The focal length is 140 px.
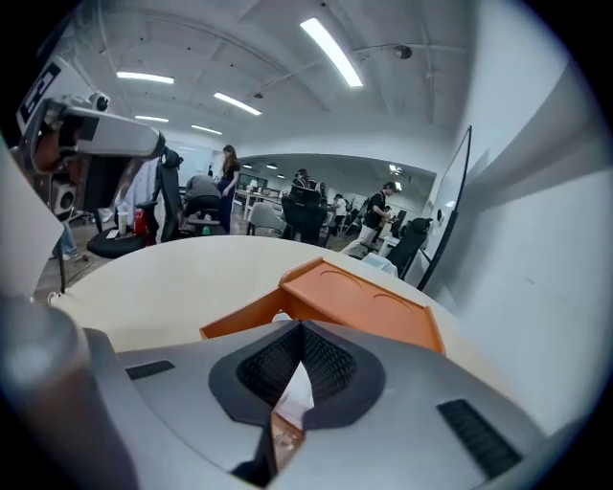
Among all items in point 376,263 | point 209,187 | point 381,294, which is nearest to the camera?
point 381,294

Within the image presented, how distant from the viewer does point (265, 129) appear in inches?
157.57

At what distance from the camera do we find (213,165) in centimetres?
492.2

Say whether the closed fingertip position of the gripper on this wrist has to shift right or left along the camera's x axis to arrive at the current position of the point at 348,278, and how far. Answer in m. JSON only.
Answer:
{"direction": "right", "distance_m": 0.093}

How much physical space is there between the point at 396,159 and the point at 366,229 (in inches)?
58.62

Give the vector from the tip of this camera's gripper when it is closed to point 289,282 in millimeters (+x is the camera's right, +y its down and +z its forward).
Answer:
(-15, 3, 113)

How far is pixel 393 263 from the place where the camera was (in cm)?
127.3

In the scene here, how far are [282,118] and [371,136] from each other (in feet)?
9.520

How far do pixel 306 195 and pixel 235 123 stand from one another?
5.825 m

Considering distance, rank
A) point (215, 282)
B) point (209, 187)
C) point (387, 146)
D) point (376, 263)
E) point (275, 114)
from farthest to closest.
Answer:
point (275, 114) > point (387, 146) > point (209, 187) > point (376, 263) > point (215, 282)

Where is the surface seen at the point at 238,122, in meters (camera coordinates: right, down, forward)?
(-2.420, -4.653, 4.083)

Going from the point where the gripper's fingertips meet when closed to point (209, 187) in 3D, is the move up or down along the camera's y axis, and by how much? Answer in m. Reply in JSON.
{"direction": "up", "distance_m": 0.688}

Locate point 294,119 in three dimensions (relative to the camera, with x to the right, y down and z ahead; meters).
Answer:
(-0.271, -3.611, 3.273)

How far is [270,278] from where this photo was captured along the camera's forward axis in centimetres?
35.7

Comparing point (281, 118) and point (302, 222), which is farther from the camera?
point (281, 118)

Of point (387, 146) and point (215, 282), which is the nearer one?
point (215, 282)

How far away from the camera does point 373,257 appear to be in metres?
1.134

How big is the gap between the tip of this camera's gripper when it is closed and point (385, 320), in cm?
15.7

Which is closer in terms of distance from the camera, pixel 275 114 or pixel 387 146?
pixel 387 146

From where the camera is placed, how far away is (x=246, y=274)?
1.136 feet

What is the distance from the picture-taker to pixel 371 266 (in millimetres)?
592

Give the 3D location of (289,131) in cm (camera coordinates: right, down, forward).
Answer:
(-41.0, -329.3, 345.3)

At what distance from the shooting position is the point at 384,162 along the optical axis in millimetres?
2383

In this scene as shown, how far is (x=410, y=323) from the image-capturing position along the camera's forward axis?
17.9 cm

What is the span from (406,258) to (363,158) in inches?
96.44

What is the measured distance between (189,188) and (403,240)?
2440 millimetres

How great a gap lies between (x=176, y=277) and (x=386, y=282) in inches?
24.87
